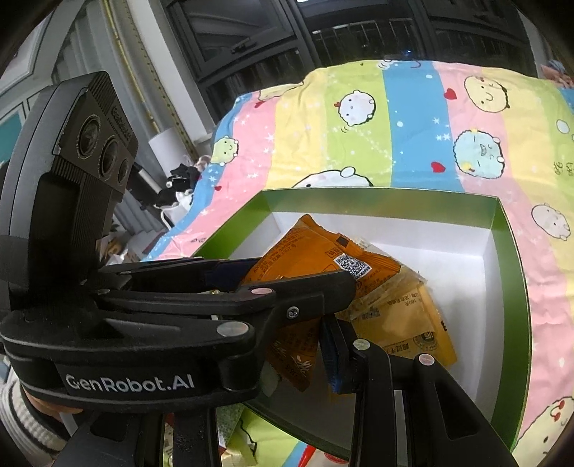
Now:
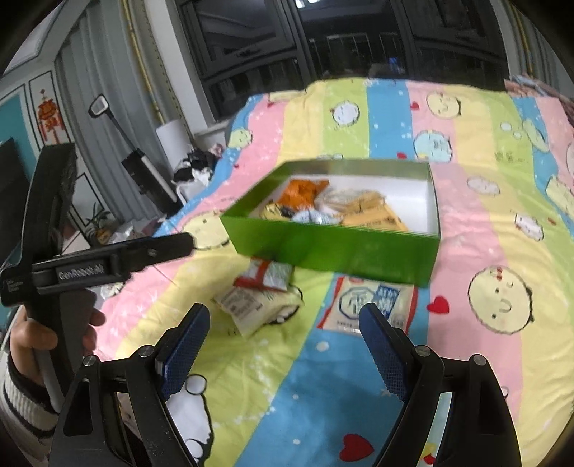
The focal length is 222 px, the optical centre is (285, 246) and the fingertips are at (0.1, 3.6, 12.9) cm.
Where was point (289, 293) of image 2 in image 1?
[231, 445]
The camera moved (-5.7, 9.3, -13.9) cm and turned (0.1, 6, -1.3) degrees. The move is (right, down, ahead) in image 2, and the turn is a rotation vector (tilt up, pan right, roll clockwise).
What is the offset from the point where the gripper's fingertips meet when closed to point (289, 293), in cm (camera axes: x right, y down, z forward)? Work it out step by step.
Same point in image 1: (231, 445)
Lens distortion: too large to triangulate
Estimated depth: about 23.8 cm
Right of the camera = (x - centre x) * depth / focal length = (289 - 285) * 23.8 / 222 = 0.4 cm
Down from the camera = (y - centre y) * depth / focal length = (293 - 246) * 23.8 / 222 = 5.0 cm
Offset = (right, down, depth) - fingertips = (0.4, 5.0, 23.8) - (0.1, 3.6, 12.9) = (0.3, 1.4, 10.9) cm
Would closing now pinch that exact spot? no
